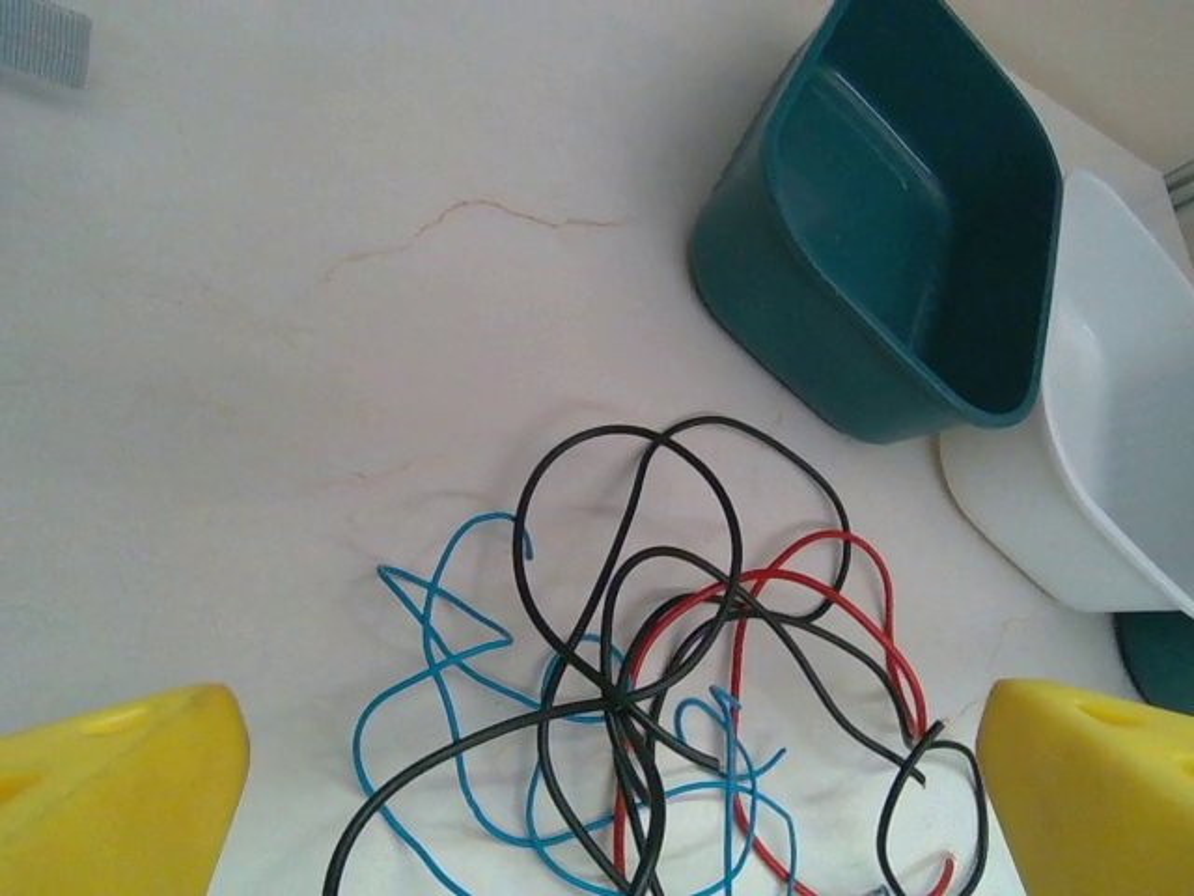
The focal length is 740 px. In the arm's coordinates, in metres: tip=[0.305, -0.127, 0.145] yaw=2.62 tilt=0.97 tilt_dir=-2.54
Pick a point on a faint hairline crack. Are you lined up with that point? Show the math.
Faint hairline crack: at (467, 204)
Where the gripper would land if lowered straight down: (354, 737)
Offset right in the picture ≈ 0.018 m
Offset up in the picture ≈ 0.181 m
Picture right, in the arm's axes = (cos(yaw), sin(yaw)) = (cos(2.62), sin(2.62)) = (-0.867, 0.498)
Picture up, in the arm's axes = (-sin(yaw), cos(yaw)) = (-0.498, -0.867)
Move = offset right × picture right + offset up × picture up = 0.018 × (-0.867, 0.498) + 0.181 × (-0.498, -0.867) = (-0.106, -0.148) m
New position = tip + move = (0.305, -0.127) + (-0.106, -0.148) = (0.199, -0.275) m
Distance to move = √((-0.106)² + (-0.148)²) = 0.182 m
Lined up (within 0.02 m)? 0.182 ≥ 0.02, so no
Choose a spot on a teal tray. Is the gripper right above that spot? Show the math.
Teal tray: at (872, 247)
Where the gripper would land if lowered straight down: (354, 737)
Offset right in the picture ≈ 0.242 m
Offset up in the picture ≈ 0.245 m
Picture right, in the arm's axes = (cos(yaw), sin(yaw)) = (cos(2.62), sin(2.62)) = (-0.867, 0.498)
Picture up, in the arm's axes = (-sin(yaw), cos(yaw)) = (-0.498, -0.867)
Move = offset right × picture right + offset up × picture up = 0.242 × (-0.867, 0.498) + 0.245 × (-0.498, -0.867) = (-0.332, -0.092) m
New position = tip + move = (0.305, -0.127) + (-0.332, -0.092) = (-0.027, -0.219) m
Distance to move = √((-0.332)² + (-0.092)²) = 0.345 m
Lined up (within 0.02 m)? 0.345 ≥ 0.02, so no
